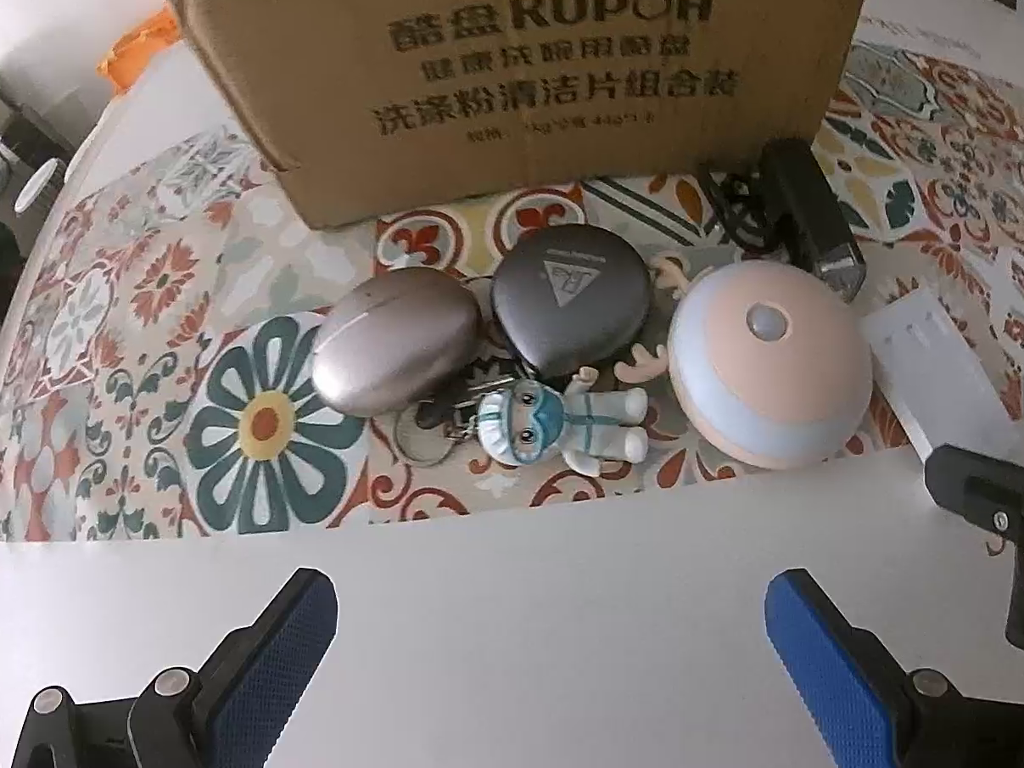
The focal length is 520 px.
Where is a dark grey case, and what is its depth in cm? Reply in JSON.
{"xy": [570, 311], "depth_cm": 15.9}
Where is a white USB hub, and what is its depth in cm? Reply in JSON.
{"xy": [939, 375], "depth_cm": 15.2}
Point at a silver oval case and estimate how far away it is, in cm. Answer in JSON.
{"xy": [396, 351], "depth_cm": 16.1}
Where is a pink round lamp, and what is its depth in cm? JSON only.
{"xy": [769, 367], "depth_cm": 14.0}
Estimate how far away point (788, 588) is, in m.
0.097
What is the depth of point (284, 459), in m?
0.179
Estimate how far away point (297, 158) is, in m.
0.165
